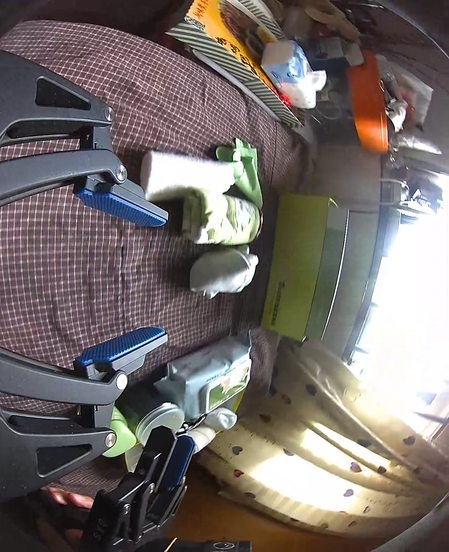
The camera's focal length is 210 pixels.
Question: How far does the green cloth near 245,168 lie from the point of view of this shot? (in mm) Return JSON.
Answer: {"result_mm": 249}

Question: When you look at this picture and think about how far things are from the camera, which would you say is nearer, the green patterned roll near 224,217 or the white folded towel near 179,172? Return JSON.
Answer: {"result": "white folded towel"}

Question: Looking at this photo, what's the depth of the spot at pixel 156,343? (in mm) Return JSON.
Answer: {"result_mm": 105}

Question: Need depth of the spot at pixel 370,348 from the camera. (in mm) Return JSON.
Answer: {"result_mm": 477}

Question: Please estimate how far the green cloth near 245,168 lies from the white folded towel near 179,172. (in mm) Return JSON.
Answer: {"result_mm": 107}

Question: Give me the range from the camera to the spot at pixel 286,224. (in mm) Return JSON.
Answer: {"result_mm": 363}

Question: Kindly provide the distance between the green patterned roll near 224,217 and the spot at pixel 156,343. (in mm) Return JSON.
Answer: {"result_mm": 156}

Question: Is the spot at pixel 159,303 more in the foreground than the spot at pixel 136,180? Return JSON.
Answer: {"result": false}

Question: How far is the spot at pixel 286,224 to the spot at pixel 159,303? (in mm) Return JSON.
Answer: {"result_mm": 261}

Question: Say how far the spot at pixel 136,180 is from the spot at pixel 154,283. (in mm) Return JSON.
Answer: {"result_mm": 108}

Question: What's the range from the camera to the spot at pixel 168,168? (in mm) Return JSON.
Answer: {"result_mm": 173}

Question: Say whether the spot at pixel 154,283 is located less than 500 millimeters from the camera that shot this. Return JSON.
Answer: {"result": true}

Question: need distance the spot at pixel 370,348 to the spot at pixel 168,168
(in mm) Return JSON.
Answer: {"result_mm": 662}

